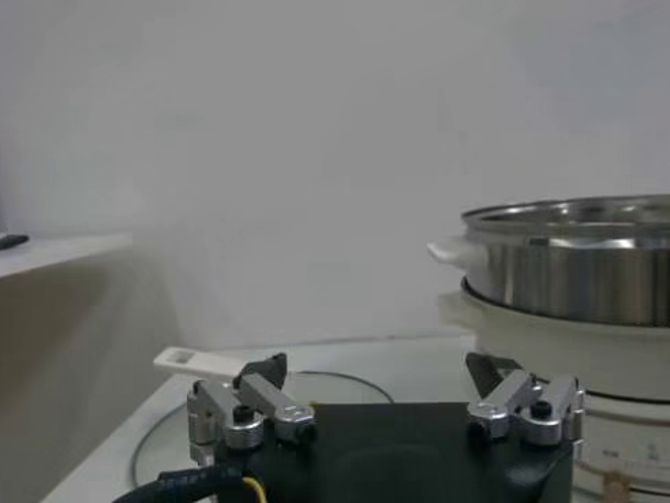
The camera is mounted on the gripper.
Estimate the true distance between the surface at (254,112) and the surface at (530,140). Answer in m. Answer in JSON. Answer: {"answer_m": 0.423}
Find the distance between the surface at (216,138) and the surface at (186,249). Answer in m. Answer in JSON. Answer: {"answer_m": 0.184}
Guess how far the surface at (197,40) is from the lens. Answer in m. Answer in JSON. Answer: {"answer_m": 0.679}
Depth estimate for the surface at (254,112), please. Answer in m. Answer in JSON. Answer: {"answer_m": 0.692}
